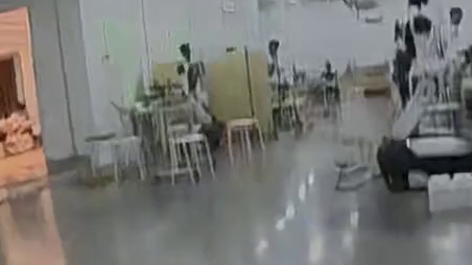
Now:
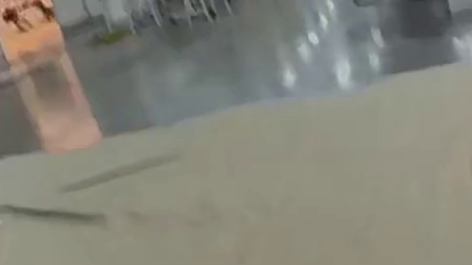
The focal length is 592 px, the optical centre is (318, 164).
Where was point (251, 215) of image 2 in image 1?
out of view
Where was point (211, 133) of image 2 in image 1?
out of view
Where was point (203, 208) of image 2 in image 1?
out of view
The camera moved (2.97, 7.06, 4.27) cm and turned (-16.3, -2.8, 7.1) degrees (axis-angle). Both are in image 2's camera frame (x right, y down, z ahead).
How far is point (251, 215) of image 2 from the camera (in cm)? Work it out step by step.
In image 1: out of view, so can't triangulate
Depth: about 75.0 cm
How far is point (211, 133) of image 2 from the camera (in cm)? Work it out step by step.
In image 1: out of view, so can't triangulate
Depth: about 108.0 cm
